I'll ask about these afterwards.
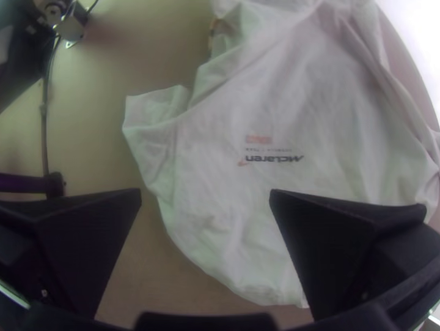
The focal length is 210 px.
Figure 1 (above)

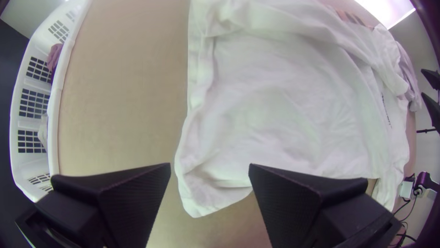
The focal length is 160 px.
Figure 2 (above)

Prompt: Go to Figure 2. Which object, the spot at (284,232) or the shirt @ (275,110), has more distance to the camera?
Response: the shirt @ (275,110)

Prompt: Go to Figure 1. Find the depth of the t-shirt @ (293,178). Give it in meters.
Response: 0.260 meters

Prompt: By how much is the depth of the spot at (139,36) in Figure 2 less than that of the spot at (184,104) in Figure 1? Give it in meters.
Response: 0.081 meters

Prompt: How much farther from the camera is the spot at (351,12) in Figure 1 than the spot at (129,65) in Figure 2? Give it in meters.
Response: 0.084 meters

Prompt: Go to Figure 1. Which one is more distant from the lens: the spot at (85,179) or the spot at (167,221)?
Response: the spot at (85,179)

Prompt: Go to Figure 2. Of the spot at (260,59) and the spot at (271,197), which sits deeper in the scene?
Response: the spot at (260,59)

